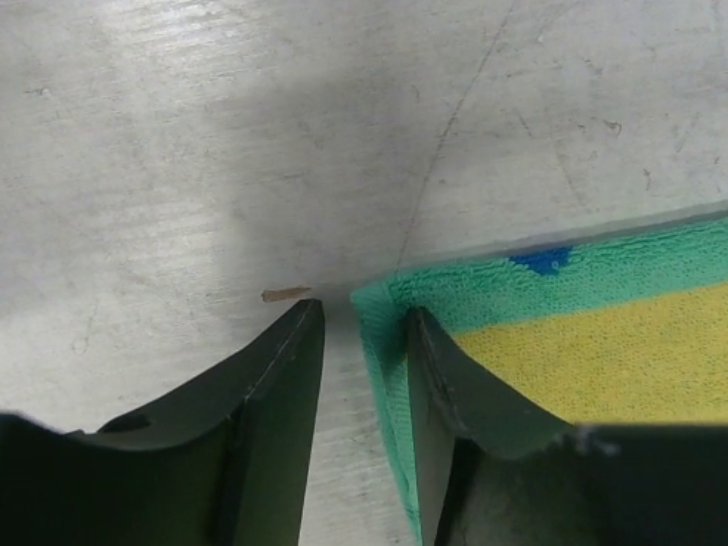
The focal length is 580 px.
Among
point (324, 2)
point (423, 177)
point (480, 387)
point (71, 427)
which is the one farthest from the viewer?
point (71, 427)

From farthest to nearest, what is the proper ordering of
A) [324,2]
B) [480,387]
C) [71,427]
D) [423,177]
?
[71,427] → [423,177] → [324,2] → [480,387]

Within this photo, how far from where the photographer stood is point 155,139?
0.421 ft

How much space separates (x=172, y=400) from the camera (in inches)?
3.36

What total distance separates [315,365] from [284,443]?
1.43 inches

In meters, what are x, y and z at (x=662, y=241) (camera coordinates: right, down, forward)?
(0.079, -0.008, 0.150)

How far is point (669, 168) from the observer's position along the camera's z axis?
142 mm

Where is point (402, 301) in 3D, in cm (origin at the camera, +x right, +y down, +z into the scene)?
(1.0, 0.7, 15.3)

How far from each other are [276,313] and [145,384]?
0.042 metres

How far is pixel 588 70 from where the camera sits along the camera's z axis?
0.129 m

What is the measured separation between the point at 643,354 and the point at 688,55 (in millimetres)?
83

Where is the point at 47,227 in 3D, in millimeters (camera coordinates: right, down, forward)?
(-73, -11, 136)

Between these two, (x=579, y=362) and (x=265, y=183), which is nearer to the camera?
(x=265, y=183)

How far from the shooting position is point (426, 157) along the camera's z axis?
0.135 m

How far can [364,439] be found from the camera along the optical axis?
0.176 m

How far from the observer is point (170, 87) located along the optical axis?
0.404 feet

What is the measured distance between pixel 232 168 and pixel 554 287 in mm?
88

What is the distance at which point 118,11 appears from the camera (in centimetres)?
11.5

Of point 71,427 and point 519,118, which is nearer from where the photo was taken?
point 519,118

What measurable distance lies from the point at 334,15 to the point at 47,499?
10.7 centimetres

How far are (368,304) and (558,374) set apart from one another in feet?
0.199

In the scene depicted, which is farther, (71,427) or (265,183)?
(71,427)

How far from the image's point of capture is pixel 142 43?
0.118 meters
